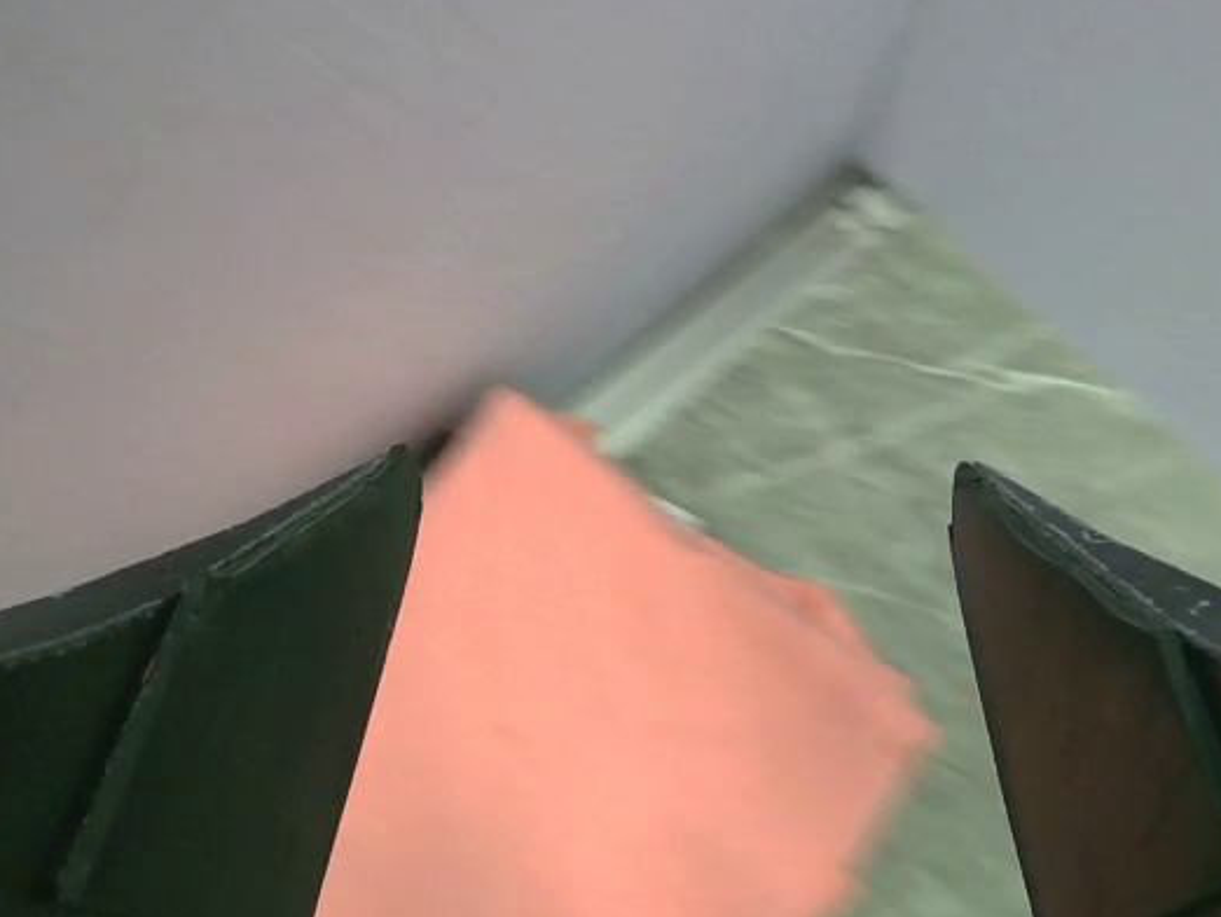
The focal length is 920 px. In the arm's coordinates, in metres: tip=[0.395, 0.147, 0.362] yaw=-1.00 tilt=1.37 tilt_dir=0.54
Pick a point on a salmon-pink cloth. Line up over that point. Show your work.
Salmon-pink cloth: at (637, 728)
Where the gripper would land: (608, 707)
Error right in the image: about 0.013 m
Error up in the image: about -0.008 m
Image right, in the arm's axes = (cos(yaw), sin(yaw)) = (cos(-1.00), sin(-1.00)) = (0.540, -0.841)
Image up, in the arm's axes = (-sin(yaw), cos(yaw)) = (0.841, 0.540)
Move = error right * image right + error up * image up = 0.013 * (0.540, -0.841) + (-0.008) * (0.841, 0.540) = (0.000, -0.015) m
Target = tip + move = (0.395, 0.147) + (0.000, -0.015) = (0.395, 0.132) m
Distance to move = sqrt(0.000^2 + (-0.015)^2) = 0.015 m
Already lined up (within 0.02 m)? 0.015 < 0.02, so yes
